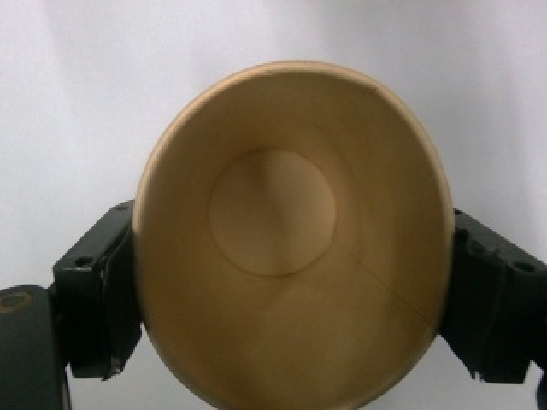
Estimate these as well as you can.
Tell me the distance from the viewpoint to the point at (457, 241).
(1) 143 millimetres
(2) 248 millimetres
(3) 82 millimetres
3

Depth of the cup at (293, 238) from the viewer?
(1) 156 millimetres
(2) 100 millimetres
1

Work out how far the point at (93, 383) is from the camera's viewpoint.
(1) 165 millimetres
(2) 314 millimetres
1

